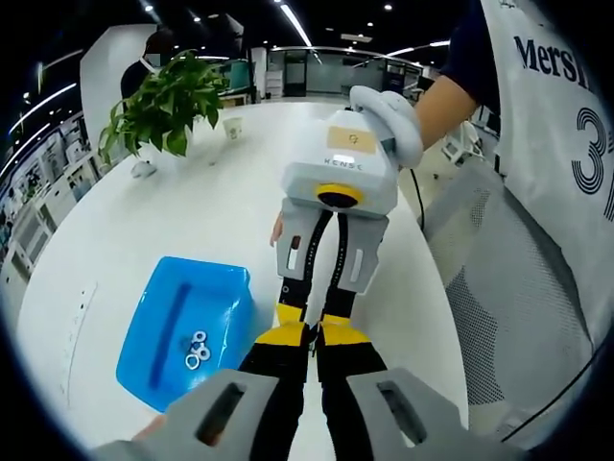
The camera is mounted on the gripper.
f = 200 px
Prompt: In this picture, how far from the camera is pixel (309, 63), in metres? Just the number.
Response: 4.531

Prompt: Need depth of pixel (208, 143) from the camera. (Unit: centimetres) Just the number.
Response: 63.8

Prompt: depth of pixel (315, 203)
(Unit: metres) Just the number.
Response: 0.147

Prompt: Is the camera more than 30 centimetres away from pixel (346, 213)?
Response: no

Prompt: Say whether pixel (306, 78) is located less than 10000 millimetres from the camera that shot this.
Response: yes

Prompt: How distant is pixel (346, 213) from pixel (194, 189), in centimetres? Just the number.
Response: 39.3

